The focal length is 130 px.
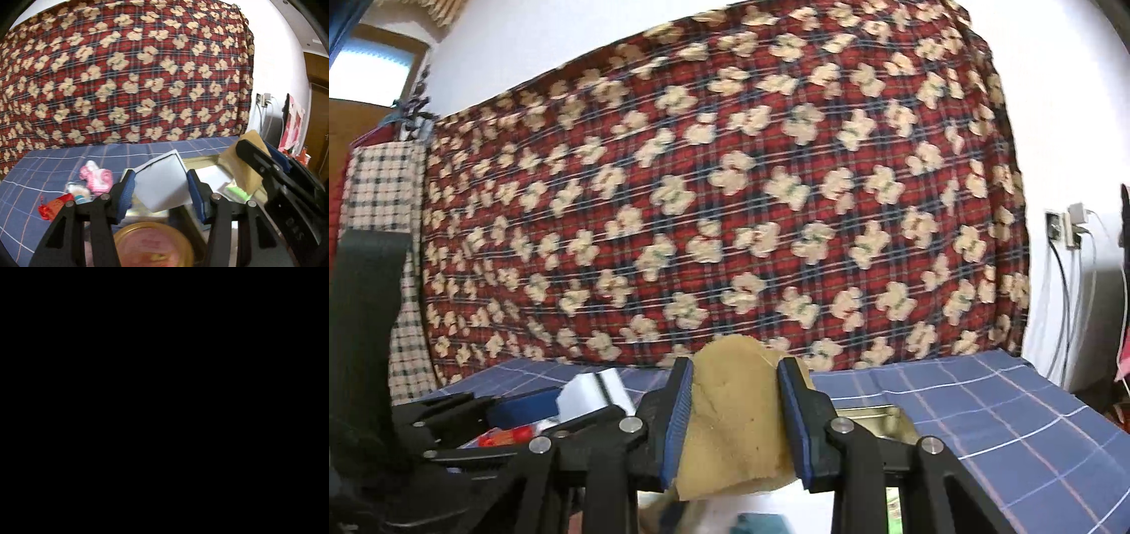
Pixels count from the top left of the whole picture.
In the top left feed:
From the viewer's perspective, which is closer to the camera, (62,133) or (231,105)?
(62,133)

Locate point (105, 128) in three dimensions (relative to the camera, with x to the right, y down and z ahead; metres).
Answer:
(-0.217, -0.045, 0.454)

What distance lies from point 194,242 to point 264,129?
95.0 centimetres

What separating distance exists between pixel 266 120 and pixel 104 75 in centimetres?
104.3

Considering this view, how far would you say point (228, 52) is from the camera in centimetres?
45.3

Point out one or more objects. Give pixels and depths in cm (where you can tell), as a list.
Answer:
- white foam block [162, 185]: 11.2 cm
- red pouch [54, 206]
- green packet [236, 193]: 22.6 cm
- sponge [247, 176]: 9.7 cm
- blue checked cloth [51, 164]
- gold tin box [197, 160]: 34.0 cm

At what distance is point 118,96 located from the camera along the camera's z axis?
419 mm

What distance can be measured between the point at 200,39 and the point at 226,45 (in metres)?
0.163

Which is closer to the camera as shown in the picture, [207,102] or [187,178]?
[187,178]

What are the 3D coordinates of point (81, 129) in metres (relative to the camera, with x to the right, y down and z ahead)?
(-0.312, -0.042, 0.422)

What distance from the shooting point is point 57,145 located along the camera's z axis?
42.0cm

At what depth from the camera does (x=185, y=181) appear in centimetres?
11.1

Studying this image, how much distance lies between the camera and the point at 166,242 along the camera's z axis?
0.402 feet

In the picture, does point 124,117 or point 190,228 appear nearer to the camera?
point 190,228

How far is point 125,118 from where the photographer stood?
463 mm

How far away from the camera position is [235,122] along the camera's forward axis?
64.4 centimetres

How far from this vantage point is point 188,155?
0.455m
